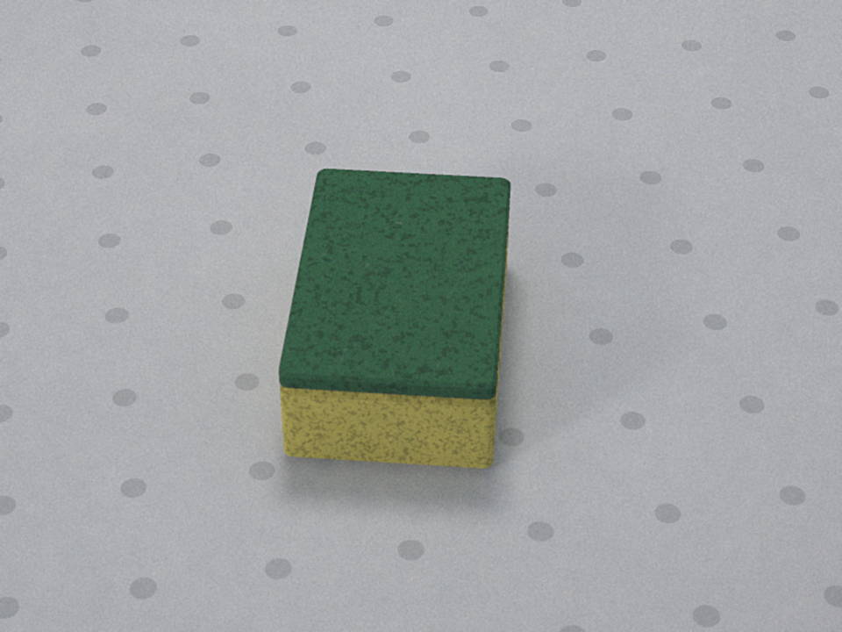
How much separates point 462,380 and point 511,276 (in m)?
0.090

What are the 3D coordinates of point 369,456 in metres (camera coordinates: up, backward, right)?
(-0.040, -0.520, -0.015)

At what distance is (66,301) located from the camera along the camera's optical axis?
574 millimetres

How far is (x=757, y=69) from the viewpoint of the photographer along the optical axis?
66.7 cm

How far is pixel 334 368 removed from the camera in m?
0.503

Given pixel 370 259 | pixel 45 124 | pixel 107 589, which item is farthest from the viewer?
pixel 45 124

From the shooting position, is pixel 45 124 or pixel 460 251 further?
pixel 45 124

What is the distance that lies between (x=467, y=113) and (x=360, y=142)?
0.133 feet

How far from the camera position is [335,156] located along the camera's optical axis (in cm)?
62.8

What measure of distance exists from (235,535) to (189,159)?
0.169 meters

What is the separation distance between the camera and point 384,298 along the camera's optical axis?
20.64 inches

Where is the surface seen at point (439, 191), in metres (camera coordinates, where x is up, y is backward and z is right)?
(0.038, -0.560, 0.006)

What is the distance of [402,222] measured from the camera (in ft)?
1.801

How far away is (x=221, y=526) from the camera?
0.507 m

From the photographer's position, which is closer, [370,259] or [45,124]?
[370,259]

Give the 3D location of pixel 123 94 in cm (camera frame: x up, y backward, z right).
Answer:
(7.9, -65.4, -10.6)

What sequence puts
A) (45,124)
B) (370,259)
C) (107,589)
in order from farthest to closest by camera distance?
(45,124) → (370,259) → (107,589)

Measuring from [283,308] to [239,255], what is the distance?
0.029 m

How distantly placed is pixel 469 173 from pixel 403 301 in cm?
11.0

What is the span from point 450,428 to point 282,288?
9.5 cm

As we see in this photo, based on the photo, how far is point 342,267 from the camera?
534 mm

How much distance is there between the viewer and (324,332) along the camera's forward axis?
514mm
